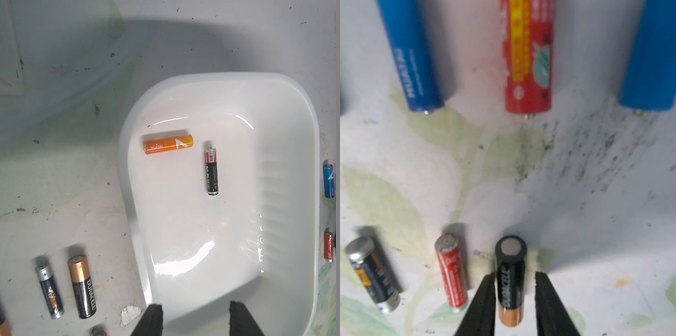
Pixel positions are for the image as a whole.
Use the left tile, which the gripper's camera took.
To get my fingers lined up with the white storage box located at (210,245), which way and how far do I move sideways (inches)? right: 0.6 in
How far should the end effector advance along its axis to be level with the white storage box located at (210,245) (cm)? 10.9 cm
